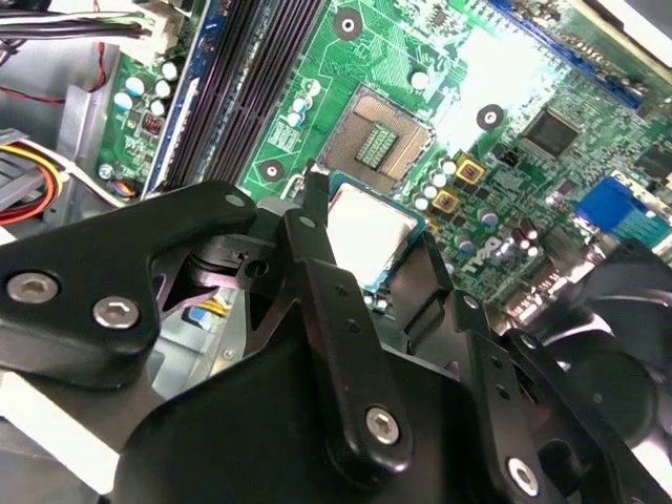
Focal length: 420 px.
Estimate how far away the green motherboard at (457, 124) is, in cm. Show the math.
Actual size ≈ 15.3 cm
Edge pixels: (303, 55), (594, 185)
Size in pixels = √((594 − 303)² + (185 − 55)²) = 319 px
Depth = focal length × actual size / size in pixels = 420 × 15.3 / 319 = 20.1 cm
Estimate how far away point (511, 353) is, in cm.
11.4
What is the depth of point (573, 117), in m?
0.187
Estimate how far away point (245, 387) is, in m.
0.066
